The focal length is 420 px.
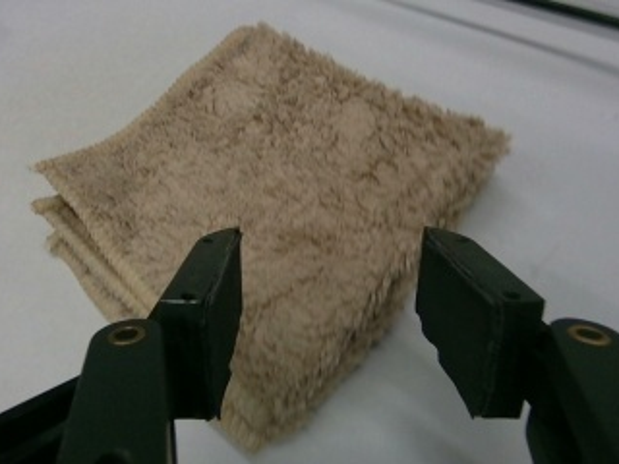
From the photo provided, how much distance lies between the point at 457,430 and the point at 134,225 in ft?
0.380

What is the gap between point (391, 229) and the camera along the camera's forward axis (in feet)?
0.426

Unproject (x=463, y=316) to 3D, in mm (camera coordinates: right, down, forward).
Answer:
(28, 15, 77)

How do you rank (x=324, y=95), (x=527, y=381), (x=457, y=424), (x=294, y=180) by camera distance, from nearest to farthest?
(x=527, y=381) < (x=457, y=424) < (x=294, y=180) < (x=324, y=95)

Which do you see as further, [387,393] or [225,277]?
[387,393]

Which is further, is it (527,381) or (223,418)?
(223,418)

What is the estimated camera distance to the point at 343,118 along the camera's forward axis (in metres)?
0.159

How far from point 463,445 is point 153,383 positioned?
9.3 centimetres

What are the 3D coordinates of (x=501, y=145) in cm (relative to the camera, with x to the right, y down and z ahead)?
(6.9, -3.1, 15.3)

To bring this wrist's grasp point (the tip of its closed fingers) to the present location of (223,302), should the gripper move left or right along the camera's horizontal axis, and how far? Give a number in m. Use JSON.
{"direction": "left", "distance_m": 0.021}

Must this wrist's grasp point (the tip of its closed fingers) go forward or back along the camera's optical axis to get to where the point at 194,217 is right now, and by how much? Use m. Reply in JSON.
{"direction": "forward", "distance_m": 0.026}

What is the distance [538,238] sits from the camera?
142 mm

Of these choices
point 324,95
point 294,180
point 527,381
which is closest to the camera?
point 527,381

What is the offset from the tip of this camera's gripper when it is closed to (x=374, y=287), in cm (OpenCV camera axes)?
(1.5, 1.0, 1.6)

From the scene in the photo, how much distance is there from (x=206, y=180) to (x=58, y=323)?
74 millimetres

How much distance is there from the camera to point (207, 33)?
0.224m

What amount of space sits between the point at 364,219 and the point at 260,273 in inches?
1.43

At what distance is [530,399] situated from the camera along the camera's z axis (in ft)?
0.227

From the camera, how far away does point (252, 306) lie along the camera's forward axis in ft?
0.411

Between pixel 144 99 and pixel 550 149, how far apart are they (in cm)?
18.0

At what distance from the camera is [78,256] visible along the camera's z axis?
0.157 meters

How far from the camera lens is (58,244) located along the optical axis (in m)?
0.163

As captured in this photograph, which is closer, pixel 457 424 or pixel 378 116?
pixel 457 424

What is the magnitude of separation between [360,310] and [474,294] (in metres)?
0.060

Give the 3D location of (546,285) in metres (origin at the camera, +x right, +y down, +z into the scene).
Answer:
(0.074, 0.017, 0.134)

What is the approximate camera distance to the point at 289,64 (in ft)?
0.594

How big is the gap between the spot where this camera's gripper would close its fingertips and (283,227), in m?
0.025
